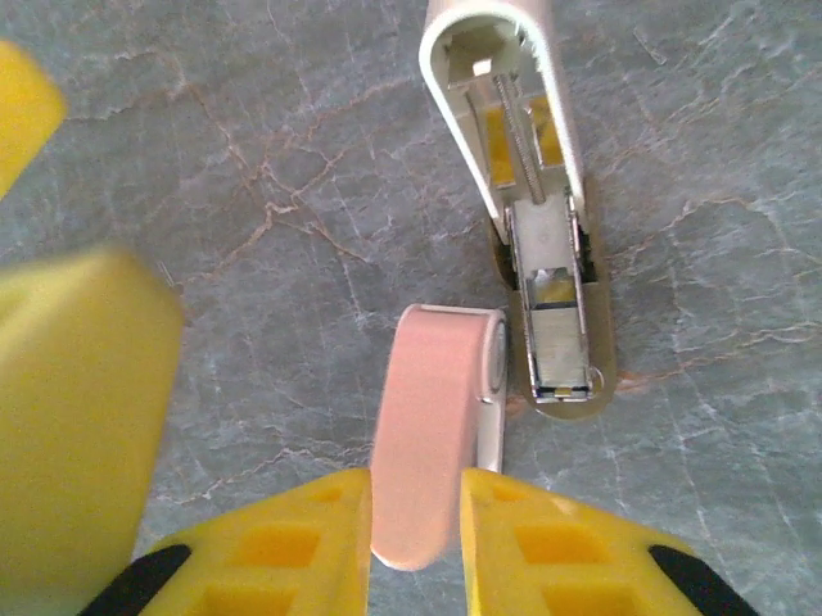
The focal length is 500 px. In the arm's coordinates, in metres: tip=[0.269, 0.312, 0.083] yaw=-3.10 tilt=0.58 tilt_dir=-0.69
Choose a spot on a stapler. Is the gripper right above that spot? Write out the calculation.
Stapler: pixel (533, 245)
Going straight down, the gripper lands at: (478, 436)
Gap right in the picture ~ 0.010 m
Gap up in the picture ~ 0.048 m
Picture right, in the arm's axes = (cos(yaw), sin(yaw)) = (cos(-3.10), sin(-3.10)) = (-0.999, -0.042)
Picture up, in the arm's axes = (-sin(yaw), cos(yaw)) = (0.042, -0.999)
Move = gap right * picture right + gap up * picture up = 0.010 * (-0.999, -0.042) + 0.048 * (0.042, -0.999) = (-0.008, -0.048) m
Target = tip + move = (0.269, 0.312) + (-0.008, -0.048) = (0.261, 0.264) m
Length of the move = sqrt((-0.008)**2 + (-0.048)**2) = 0.049 m
Lined up (within 0.02 m)? 0.049 >= 0.02, so no
